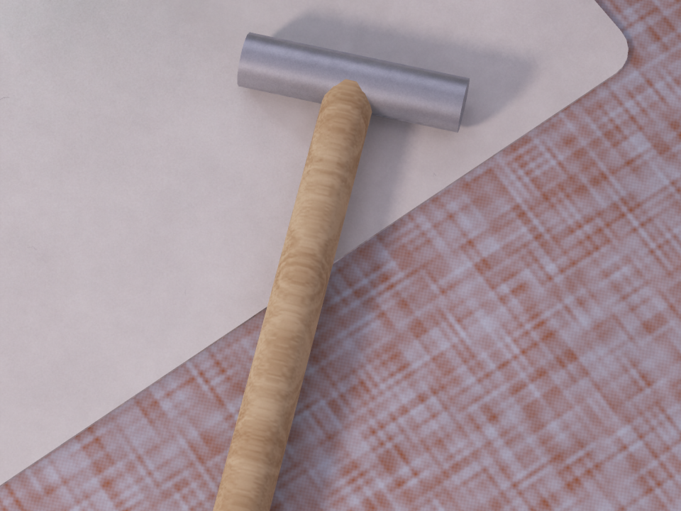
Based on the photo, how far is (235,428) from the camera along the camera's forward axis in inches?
42.85

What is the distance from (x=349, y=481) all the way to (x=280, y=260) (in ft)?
0.357

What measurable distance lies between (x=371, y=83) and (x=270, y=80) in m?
0.049

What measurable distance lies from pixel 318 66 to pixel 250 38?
0.036 meters

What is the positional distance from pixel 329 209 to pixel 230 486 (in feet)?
0.468

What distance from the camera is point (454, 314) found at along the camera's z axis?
1.130 metres

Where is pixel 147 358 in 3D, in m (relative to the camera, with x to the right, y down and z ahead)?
(-0.091, 0.048, 1.120)

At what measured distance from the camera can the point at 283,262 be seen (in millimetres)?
1116

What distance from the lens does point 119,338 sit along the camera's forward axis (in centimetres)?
112.4

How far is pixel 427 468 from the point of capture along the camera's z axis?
1101 mm

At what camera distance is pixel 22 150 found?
1.162 meters

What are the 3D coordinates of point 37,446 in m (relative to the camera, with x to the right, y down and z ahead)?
(-0.140, 0.088, 1.104)

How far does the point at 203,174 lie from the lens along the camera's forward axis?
1.156 meters

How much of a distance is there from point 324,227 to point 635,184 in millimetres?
157

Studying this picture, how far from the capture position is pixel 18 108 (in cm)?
117.0

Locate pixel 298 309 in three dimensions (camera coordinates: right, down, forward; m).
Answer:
(-0.020, 0.025, 1.102)

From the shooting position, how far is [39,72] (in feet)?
3.863

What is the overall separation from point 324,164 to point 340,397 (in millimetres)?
111
